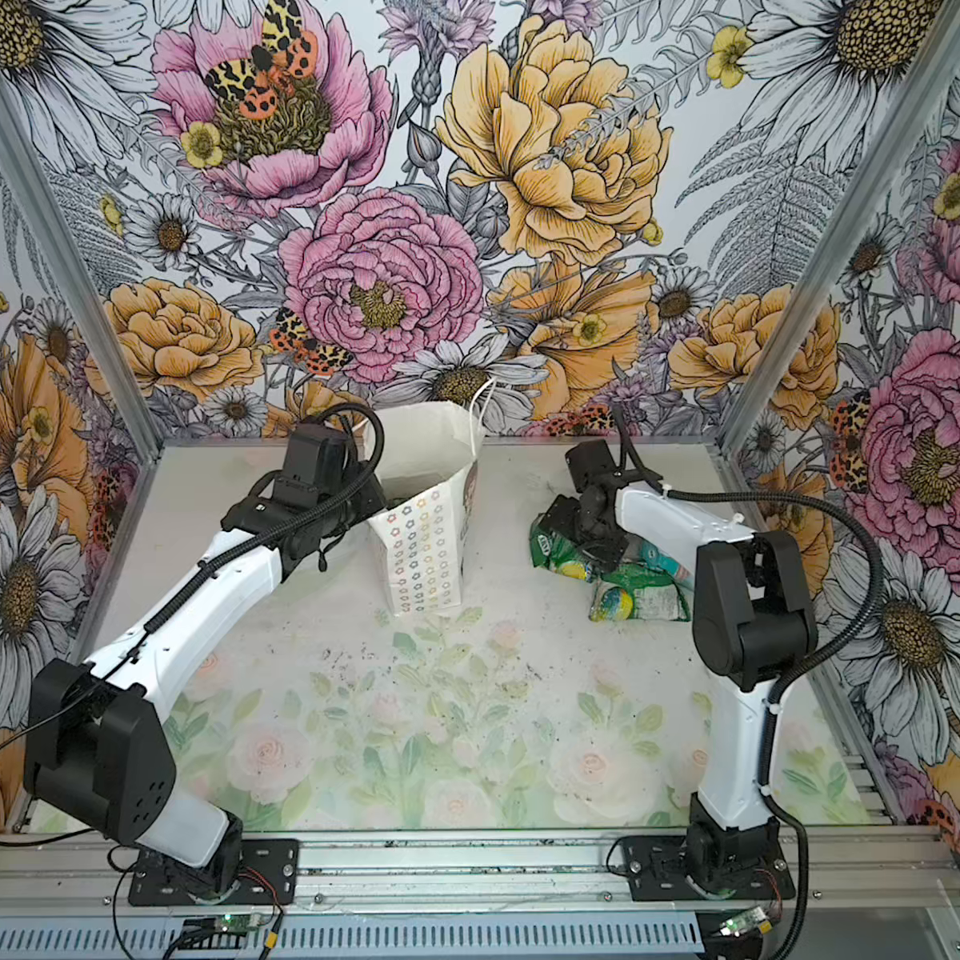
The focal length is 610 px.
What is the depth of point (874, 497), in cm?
89.5
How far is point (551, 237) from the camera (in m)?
0.954
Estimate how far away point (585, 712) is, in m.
0.891
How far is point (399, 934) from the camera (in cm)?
71.8
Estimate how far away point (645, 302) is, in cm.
104.4
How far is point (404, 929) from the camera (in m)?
0.720
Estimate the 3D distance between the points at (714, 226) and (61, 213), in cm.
99.5
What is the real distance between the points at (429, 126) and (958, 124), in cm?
66.2
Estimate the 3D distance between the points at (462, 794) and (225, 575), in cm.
49.1
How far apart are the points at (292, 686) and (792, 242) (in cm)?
104.0
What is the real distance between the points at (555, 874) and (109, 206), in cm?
111.8
